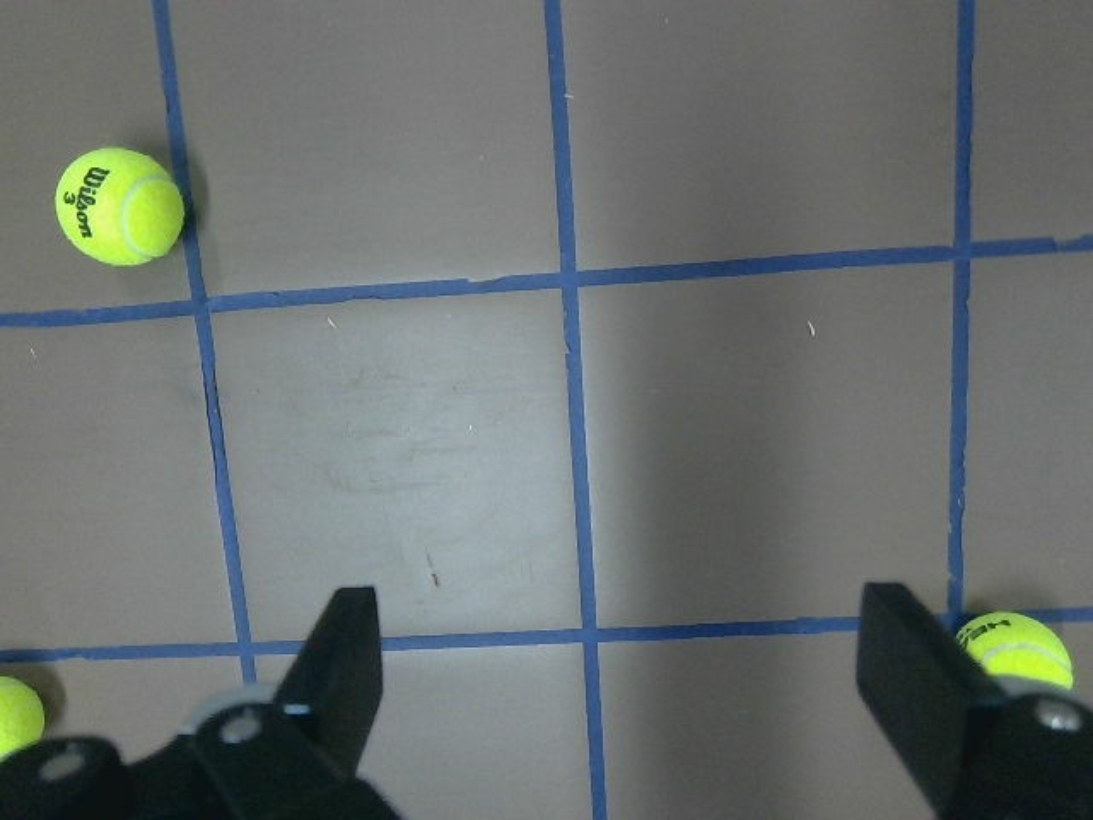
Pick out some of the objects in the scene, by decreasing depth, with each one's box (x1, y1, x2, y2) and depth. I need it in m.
1. yellow tennis ball: [0, 676, 44, 760], 0.534 m
2. yellow tennis ball: [956, 612, 1074, 688], 0.466 m
3. yellow tennis ball: [55, 147, 184, 265], 0.453 m

